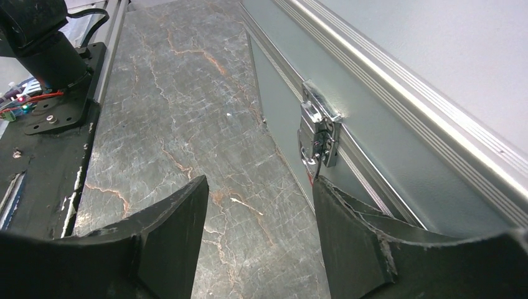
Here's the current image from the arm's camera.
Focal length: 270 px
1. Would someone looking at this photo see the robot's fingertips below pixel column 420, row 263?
No
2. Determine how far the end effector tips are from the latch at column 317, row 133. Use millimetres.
Roughly 43 mm
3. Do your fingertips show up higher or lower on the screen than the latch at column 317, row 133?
Lower
